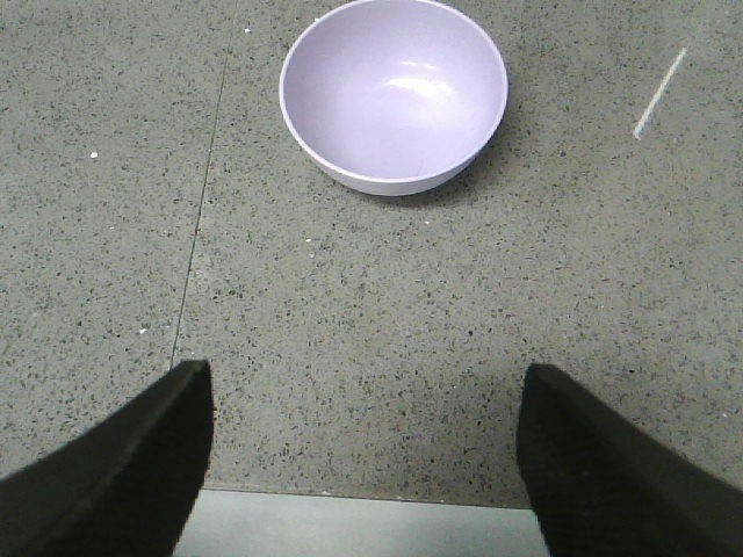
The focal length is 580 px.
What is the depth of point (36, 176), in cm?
39.3
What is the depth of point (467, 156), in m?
0.320
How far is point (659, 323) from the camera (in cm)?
33.9
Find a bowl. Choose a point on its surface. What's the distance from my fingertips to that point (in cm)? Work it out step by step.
Where the fingertips would meet: at (374, 404), depth ≈ 12.0 cm
Bowl: at (392, 86), depth ≈ 38.9 cm
Forward = object depth - fingertip depth = 38.9 - 12.0 = 26.9 cm
Right of the fingertips ≈ 1.3 cm
Down from the fingertips ≈ -14.7 cm
Straight-line distance = √(forward² + right² + down²) = √(26.9² + 1.3² + (-14.7)²) = 30.7 cm
